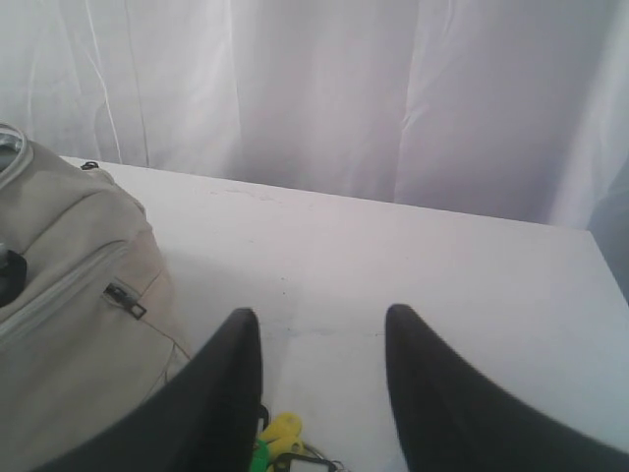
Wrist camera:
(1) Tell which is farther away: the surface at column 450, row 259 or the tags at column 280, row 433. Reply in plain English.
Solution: The surface at column 450, row 259, by depth.
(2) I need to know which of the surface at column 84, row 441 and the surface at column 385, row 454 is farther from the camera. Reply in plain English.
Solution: The surface at column 385, row 454 is more distant.
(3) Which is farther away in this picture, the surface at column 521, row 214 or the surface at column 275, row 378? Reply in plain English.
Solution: The more distant is the surface at column 521, row 214.
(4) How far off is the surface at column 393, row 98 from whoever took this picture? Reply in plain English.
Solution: Roughly 67.9 centimeters from the viewpoint.
